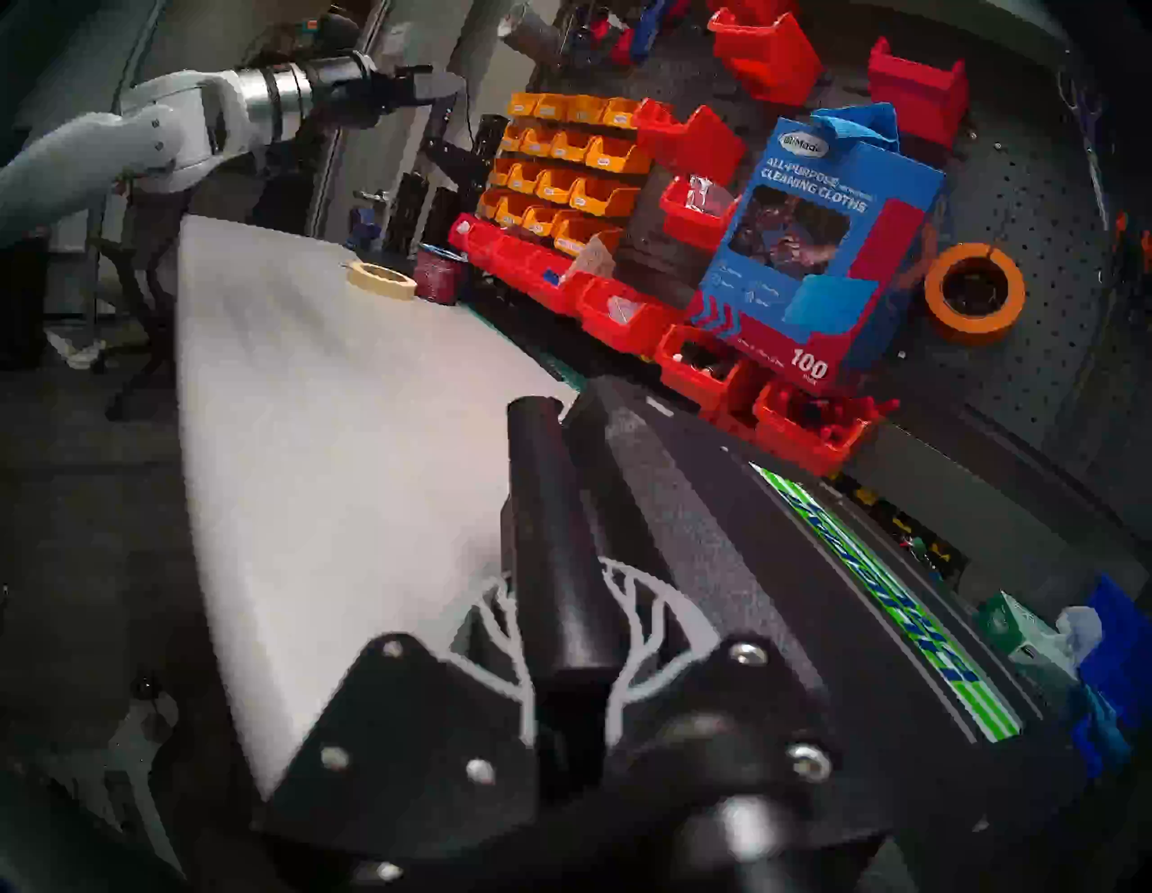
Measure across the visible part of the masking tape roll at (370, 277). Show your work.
Physical size ≈ 11.2 cm
Edge pixels: (347, 269), (414, 292)
Size in pixels = √((414 − 347)² + (292 − 269)²) = 71 px
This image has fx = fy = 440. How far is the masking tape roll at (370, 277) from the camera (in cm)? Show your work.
Depth = focal length × physical size ÷ size in pixels = 440 × 11.2 ÷ 71 = 69.4 cm
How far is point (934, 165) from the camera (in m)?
0.45
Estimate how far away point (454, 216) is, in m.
0.94
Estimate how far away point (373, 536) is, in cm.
24.1
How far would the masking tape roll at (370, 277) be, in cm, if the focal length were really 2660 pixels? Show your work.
Depth = focal length × physical size ÷ size in pixels = 2660 × 11.2 ÷ 71 = 419.6 cm
